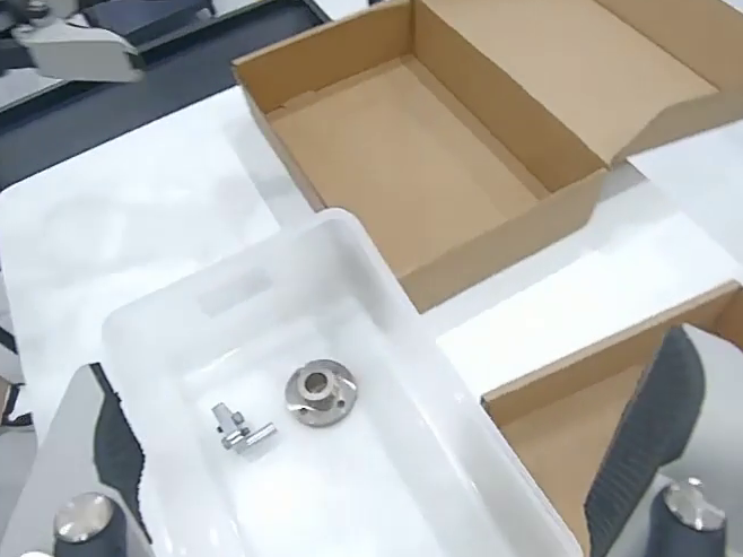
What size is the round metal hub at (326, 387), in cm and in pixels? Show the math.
Actual span ≈ 5.4 cm
Endpoints: (296, 418), (346, 368)
Span in the image = √((346 − 296)² + (418 − 368)²) = 71 px
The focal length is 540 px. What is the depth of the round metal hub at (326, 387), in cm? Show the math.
Depth = focal length × actual span ÷ span in the image = 540 × 5.4 ÷ 71 = 41.1 cm
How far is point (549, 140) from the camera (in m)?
0.493
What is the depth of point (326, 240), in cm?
42.9
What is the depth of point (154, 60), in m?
0.973
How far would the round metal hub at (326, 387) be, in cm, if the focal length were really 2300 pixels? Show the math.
Depth = focal length × actual span ÷ span in the image = 2300 × 5.4 ÷ 71 = 174.9 cm
